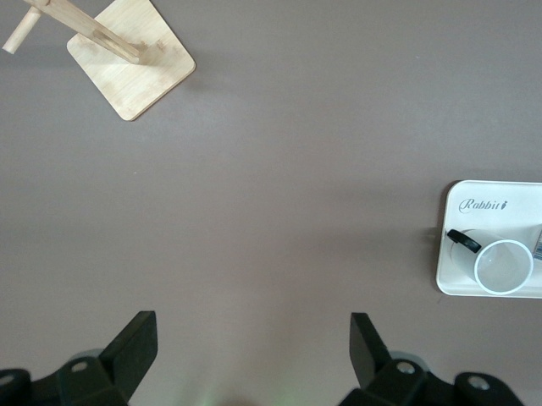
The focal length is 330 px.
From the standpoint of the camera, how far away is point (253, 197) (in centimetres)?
60.2

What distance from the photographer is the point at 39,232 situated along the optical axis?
2.022ft

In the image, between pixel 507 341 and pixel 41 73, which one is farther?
pixel 507 341

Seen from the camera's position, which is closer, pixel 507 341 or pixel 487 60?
pixel 487 60

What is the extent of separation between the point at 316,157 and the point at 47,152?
48.8cm

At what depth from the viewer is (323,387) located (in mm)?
669

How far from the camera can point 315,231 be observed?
2.009 ft

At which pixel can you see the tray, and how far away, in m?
(458, 278), 0.617 m

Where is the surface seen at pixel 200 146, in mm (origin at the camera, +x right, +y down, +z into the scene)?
(-131, -107, 587)

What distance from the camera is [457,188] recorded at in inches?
23.28

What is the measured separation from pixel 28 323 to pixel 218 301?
1.260 feet

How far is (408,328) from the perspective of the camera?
64.4cm

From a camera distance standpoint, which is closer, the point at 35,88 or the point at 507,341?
the point at 35,88

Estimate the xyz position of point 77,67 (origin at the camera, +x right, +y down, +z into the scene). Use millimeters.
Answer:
(-341, -243, 565)

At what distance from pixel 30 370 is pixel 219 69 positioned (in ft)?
2.316

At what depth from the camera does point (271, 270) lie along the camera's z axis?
2.053 ft

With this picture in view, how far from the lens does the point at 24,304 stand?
641 millimetres

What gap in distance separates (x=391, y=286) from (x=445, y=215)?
0.167 metres

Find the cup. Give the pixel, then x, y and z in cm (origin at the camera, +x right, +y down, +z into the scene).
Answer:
[503, 266], at (41.0, 10.6, 58.0)
